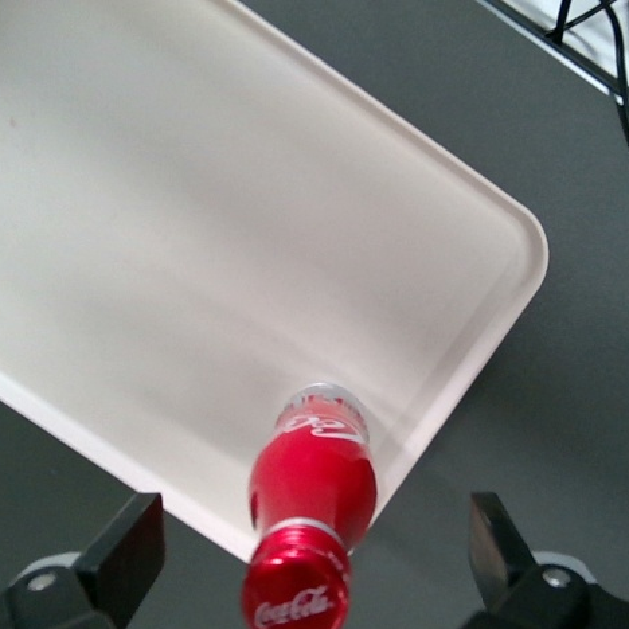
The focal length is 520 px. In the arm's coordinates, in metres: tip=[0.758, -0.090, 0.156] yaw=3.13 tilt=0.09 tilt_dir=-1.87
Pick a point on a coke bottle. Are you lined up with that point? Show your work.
Coke bottle: pixel (311, 484)
Where the gripper would land: (315, 463)
Offset right in the picture ≈ -0.002 m
Offset up in the picture ≈ -0.005 m
Picture right, in the arm's axes = (cos(yaw), sin(yaw)) = (cos(3.13), sin(3.13)) = (-1.000, 0.012)
Picture up, in the arm's axes = (-sin(yaw), cos(yaw)) = (-0.012, -1.000)
Move = offset right * picture right + offset up * picture up = -0.002 * (-1.000, 0.012) + (-0.005) * (-0.012, -1.000) = (0.002, 0.005) m
Target = tip + move = (0.758, -0.090) + (0.002, 0.005) = (0.760, -0.085) m
Distance to move = sqrt(0.002^2 + 0.005^2) = 0.005 m
Lined up (within 0.02 m)? 0.005 < 0.02, so yes
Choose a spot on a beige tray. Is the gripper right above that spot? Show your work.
Beige tray: pixel (176, 229)
Where the gripper would land: (315, 463)
Offset right in the picture ≈ -0.084 m
Offset up in the picture ≈ 0.104 m
Picture right, in the arm's axes = (cos(yaw), sin(yaw)) = (cos(3.13), sin(3.13)) = (-1.000, 0.012)
Picture up, in the arm's axes = (-sin(yaw), cos(yaw)) = (-0.012, -1.000)
Move = offset right * picture right + offset up * picture up = -0.084 * (-1.000, 0.012) + 0.104 * (-0.012, -1.000) = (0.083, -0.105) m
Target = tip + move = (0.758, -0.090) + (0.083, -0.105) = (0.841, -0.195) m
Distance to move = sqrt(0.083^2 + (-0.105)^2) = 0.134 m
Lined up (within 0.02 m)? 0.134 >= 0.02, so no
